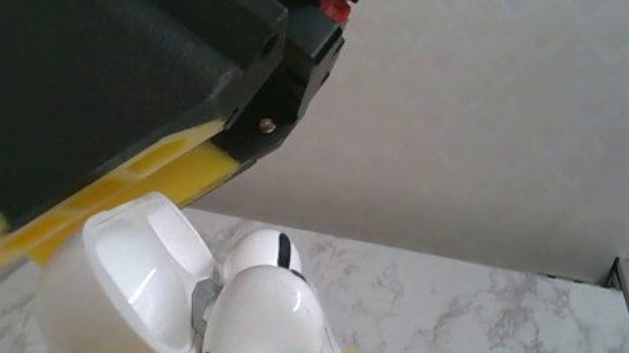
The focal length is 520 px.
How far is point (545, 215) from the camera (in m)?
0.654
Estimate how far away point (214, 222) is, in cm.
74.3
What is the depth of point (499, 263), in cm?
71.2
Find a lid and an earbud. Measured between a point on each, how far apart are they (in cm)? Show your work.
Lid: pixel (114, 291), depth ~ 6.1 cm
Earbud: pixel (263, 337), depth ~ 5.9 cm
Gap in the image plane ~ 1.8 cm
Depth gap = 6.1 - 5.9 = 0.2 cm
Distance = sqrt(gap in the image plane**2 + depth gap**2) = sqrt(1.8**2 + 0.2**2) = 1.8 cm
